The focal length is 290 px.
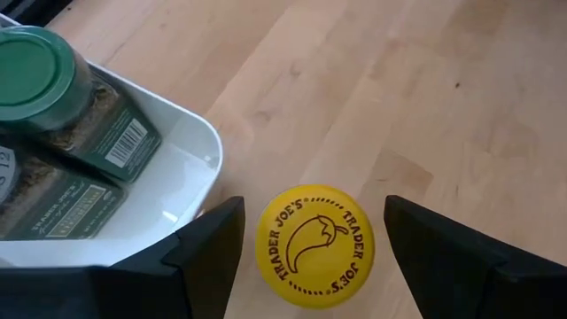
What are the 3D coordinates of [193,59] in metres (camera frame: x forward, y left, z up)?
(0.247, 0.080, 0.089)

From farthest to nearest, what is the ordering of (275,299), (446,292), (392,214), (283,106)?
(283,106), (275,299), (392,214), (446,292)

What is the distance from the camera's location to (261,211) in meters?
0.22

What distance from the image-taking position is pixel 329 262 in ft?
0.36

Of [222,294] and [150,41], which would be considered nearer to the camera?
[222,294]

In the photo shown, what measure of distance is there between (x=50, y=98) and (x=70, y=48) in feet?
0.08

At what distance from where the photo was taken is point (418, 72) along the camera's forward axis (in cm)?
26.5

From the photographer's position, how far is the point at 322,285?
0.11 meters

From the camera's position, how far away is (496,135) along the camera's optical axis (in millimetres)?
256

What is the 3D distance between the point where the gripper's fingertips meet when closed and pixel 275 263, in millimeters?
24

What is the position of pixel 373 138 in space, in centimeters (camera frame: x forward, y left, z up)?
(24.4, -7.4, 2.0)

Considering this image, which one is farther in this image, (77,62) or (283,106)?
(283,106)

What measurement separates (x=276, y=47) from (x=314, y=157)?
0.11 m

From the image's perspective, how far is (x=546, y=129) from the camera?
26.2cm

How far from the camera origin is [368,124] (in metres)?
0.25

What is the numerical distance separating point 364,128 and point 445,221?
172 mm

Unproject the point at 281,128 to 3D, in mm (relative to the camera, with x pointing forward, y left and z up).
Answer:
(238, 4, 28)

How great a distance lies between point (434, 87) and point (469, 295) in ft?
0.79

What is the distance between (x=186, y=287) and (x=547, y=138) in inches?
13.05

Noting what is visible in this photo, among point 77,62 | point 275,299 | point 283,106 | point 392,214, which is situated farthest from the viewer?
point 283,106

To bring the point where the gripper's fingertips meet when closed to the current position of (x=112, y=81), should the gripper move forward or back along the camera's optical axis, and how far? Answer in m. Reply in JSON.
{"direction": "forward", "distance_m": 0.042}

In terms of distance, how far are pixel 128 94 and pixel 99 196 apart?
0.07 m

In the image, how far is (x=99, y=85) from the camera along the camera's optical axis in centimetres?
14.2

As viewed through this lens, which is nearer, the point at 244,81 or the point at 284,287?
the point at 284,287

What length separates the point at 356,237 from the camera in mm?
113

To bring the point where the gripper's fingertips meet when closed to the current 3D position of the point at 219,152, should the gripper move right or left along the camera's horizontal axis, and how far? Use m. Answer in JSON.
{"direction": "left", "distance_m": 0.044}

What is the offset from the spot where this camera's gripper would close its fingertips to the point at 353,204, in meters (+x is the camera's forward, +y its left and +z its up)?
(0.007, -0.018, 0.002)
